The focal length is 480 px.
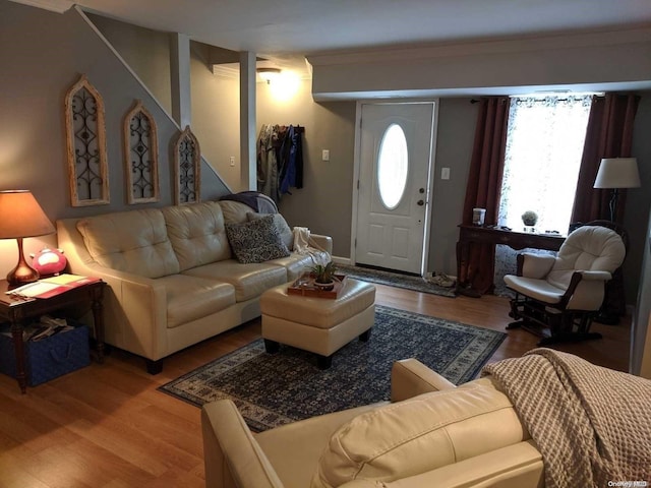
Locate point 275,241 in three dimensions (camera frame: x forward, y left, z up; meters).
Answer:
(4.20, 0.44, 0.02)

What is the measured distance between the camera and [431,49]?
4336mm

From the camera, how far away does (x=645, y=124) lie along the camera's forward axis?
165 inches

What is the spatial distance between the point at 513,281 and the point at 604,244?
750 millimetres

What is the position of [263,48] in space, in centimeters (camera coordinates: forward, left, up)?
(455, 59, 187)

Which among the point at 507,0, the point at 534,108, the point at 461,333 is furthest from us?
the point at 534,108

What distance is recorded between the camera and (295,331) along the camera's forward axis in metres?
3.13

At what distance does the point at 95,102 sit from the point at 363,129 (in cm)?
301

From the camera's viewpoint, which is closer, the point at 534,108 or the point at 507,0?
the point at 507,0

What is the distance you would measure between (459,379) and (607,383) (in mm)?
2071

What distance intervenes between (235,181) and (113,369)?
3702 mm

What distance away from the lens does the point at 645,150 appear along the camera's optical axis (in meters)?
4.22

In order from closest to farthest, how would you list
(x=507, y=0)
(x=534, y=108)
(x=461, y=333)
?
(x=507, y=0), (x=461, y=333), (x=534, y=108)

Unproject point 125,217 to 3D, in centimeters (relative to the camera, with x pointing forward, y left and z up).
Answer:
(353, 148, 20)

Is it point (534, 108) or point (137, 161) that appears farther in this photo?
point (534, 108)

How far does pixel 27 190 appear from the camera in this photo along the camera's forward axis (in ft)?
10.2

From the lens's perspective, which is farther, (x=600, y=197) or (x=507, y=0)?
(x=600, y=197)

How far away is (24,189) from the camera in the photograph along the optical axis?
10.3 ft

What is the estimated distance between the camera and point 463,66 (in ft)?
14.0

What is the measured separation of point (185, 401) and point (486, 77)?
353 cm

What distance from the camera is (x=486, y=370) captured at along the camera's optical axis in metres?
1.21

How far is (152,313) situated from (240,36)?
8.34 feet

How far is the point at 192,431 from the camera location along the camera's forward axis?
2.44 metres
